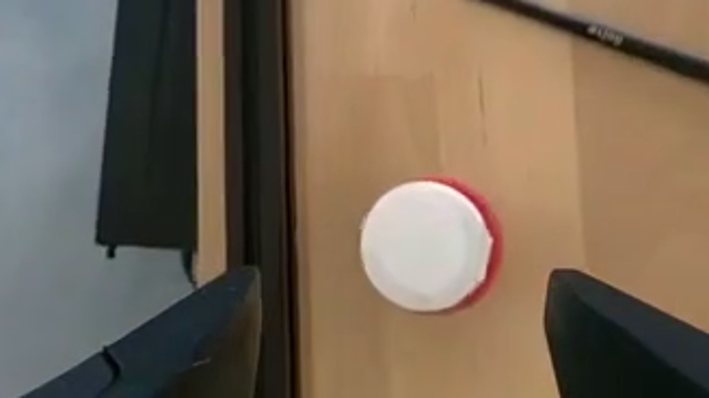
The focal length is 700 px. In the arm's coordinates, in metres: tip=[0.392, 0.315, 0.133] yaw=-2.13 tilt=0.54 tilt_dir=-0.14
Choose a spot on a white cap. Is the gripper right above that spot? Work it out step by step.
White cap: at (433, 243)
Spot straight below the gripper: (428, 292)
Error right in the picture ≈ 0.002 m
Error up in the picture ≈ 0.010 m
Picture right, in the arm's axes = (cos(yaw), sin(yaw)) = (cos(-2.13), sin(-2.13)) = (-0.531, -0.848)
Picture up, in the arm's axes = (-sin(yaw), cos(yaw)) = (0.848, -0.531)
Move = error right · picture right + error up · picture up = 0.002 · (-0.531, -0.848) + 0.010 · (0.848, -0.531) = (0.007, -0.007) m
Target = tip + move = (0.392, 0.315) + (0.007, -0.007) = (0.399, 0.308) m
Length of the move = √(0.007² + (-0.007)²) = 0.010 m
Lined up (within 0.02 m)? 0.010 < 0.02, so yes
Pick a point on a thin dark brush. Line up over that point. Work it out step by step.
Thin dark brush: at (656, 55)
Spot straight below the gripper: (428, 292)
Error right in the picture ≈ 0.067 m
Error up in the picture ≈ 0.075 m
Picture right, in the arm's axes = (cos(yaw), sin(yaw)) = (cos(-2.13), sin(-2.13)) = (-0.531, -0.848)
Picture up, in the arm's axes = (-sin(yaw), cos(yaw)) = (0.848, -0.531)
Move = error right · picture right + error up · picture up = 0.067 · (-0.531, -0.848) + 0.075 · (0.848, -0.531) = (0.028, -0.097) m
Target = tip + move = (0.392, 0.315) + (0.028, -0.097) = (0.420, 0.218) m
Length of the move = √(0.028² + (-0.097)²) = 0.101 m
Lined up before moving (within 0.02 m)? 0.101 ≥ 0.02, so no
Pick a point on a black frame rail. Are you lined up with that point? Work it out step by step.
Black frame rail: at (256, 20)
Spot straight below the gripper: (428, 292)
Error right in the picture ≈ -0.069 m
Error up in the picture ≈ 0.095 m
Picture right, in the arm's axes = (cos(yaw), sin(yaw)) = (cos(-2.13), sin(-2.13)) = (-0.531, -0.848)
Picture up, in the arm's axes = (-sin(yaw), cos(yaw)) = (0.848, -0.531)
Move = error right · picture right + error up · picture up = -0.069 · (-0.531, -0.848) + 0.095 · (0.848, -0.531) = (0.117, 0.008) m
Target = tip + move = (0.392, 0.315) + (0.117, 0.008) = (0.509, 0.323) m
Length of the move = √(0.117² + 0.008²) = 0.117 m
Lined up (within 0.02 m)? 0.117 ≥ 0.02, so no
